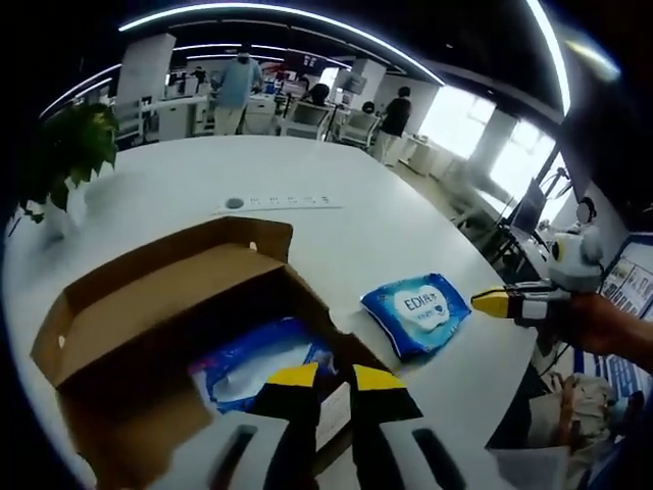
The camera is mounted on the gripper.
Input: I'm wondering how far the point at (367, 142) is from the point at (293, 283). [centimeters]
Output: approximately 307.5 cm
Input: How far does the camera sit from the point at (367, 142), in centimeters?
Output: approximately 267.5 cm
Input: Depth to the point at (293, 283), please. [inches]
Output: approximately 7.9 in
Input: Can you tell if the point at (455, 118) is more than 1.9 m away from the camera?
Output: yes
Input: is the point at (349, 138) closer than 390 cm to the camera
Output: yes
